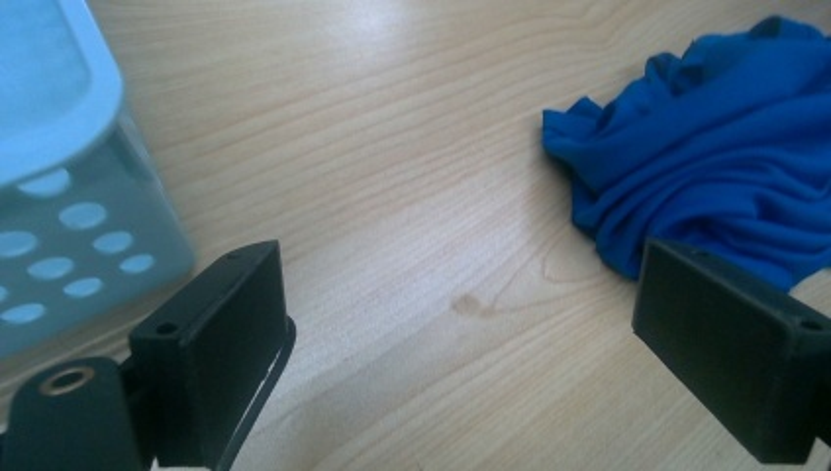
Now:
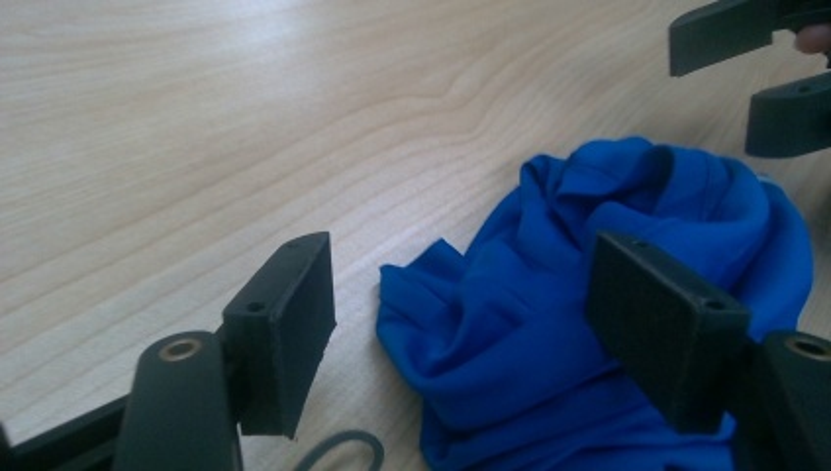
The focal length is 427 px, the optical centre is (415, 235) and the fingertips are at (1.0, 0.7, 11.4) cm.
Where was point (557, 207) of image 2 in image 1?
[677, 79]
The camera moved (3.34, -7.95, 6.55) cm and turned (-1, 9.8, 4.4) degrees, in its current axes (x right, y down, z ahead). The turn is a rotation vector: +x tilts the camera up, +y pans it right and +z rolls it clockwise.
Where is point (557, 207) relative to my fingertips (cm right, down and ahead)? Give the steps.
Match in image 1: (677, 79)
Lens distortion: small
With the camera's turn undone = (677, 79) rotated by (1, -9.8, -4.4) degrees = (575, 68)
Parallax in y = 68 − 207 = -139 px
Pixels from centre = 68 − 235 = -167 px
Depth = (focal length × move down − pixels from centre × move ahead) / parallax = (427 × (-7.95) − (-167) × 6.55) / (-139) = (-3394.65 − (-1093.85)) / (-139) = -2300.8 / (-139) = 16.6 cm
Right of the camera = (x − centre x) × depth / focal length = (557 − 415) × 16.6 / 427 = 5.5 cm
Down from the camera = (y − centre y) × depth / focal length = (207 − 235) × 16.6 / 427 = -1.1 cm
From the fingertips = (right, down, depth) − fingertips = (5.5, -1.1, 16.6) − (1.0, 0.7, 11.4) = (4.5, -1.8, 5.2) cm
Between the fingers? no
